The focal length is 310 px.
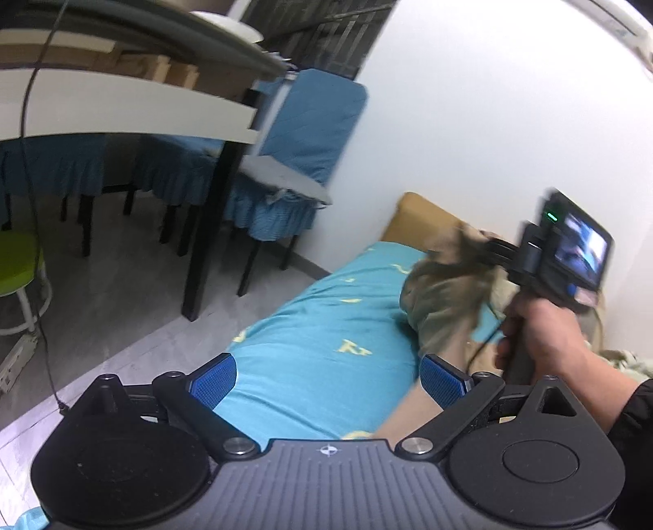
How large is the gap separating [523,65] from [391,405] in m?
1.394

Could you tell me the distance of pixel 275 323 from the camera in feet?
1.417

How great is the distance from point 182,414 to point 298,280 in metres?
1.293

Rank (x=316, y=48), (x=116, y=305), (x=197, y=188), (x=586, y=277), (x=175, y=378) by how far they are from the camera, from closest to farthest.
(x=175, y=378) < (x=586, y=277) < (x=116, y=305) < (x=197, y=188) < (x=316, y=48)

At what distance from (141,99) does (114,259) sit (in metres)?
0.812

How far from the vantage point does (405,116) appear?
1.089m

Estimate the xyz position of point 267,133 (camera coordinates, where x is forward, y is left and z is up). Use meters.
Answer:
(1.236, 0.277, 0.682)

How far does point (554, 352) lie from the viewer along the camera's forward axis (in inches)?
7.32

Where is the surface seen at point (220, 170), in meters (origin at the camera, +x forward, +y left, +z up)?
(0.666, 0.261, 0.276)

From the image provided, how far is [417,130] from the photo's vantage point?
3.575 feet

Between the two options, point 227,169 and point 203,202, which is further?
point 203,202

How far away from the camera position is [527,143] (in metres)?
0.939

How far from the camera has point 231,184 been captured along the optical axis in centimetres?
70.2

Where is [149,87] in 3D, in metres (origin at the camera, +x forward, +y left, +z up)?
(0.308, 0.257, 0.282)

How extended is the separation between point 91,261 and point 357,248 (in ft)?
3.564

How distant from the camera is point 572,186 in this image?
911 millimetres

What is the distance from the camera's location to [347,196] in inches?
50.09

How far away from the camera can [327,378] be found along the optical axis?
346 mm

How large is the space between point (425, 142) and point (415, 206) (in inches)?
11.47

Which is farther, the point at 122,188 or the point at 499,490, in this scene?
the point at 122,188

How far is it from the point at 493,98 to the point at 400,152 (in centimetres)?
48.0

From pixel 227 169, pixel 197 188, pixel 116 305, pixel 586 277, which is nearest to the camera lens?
pixel 586 277

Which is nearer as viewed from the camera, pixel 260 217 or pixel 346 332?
pixel 346 332
